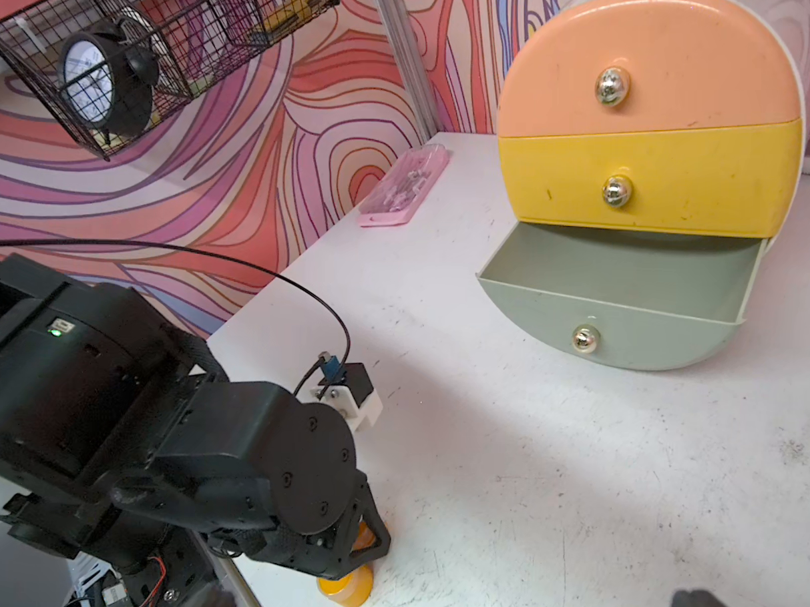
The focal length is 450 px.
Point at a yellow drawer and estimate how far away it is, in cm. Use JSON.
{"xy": [712, 180], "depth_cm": 34.1}
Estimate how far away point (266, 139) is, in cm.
73.7
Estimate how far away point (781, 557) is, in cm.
29.5
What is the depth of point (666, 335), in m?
0.346
